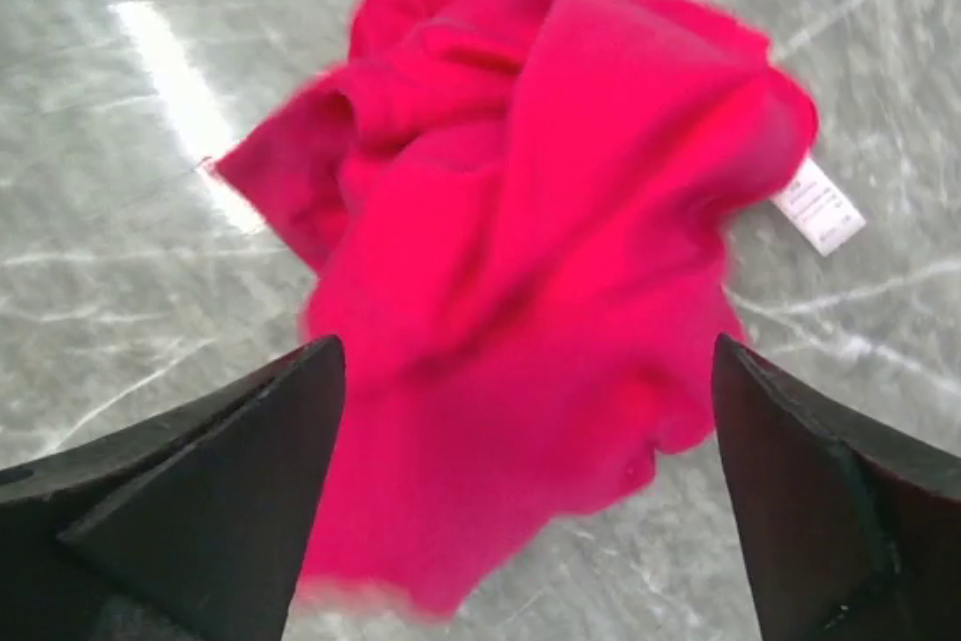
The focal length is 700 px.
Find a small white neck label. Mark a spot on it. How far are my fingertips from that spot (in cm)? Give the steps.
Where the fingertips would meet: at (524, 354), depth ≈ 14.9 cm
Small white neck label: at (810, 201), depth ≈ 35.3 cm
Forward = object depth - fingertip depth = 35.3 - 14.9 = 20.4 cm
Right of the fingertips ≈ 13.9 cm
Down from the fingertips ≈ -5.2 cm
Total distance = √(forward² + right² + down²) = √(20.4² + 13.9² + (-5.2)²) = 25.2 cm
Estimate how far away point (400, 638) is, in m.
0.350
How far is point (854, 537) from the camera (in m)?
0.079
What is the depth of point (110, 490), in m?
0.074
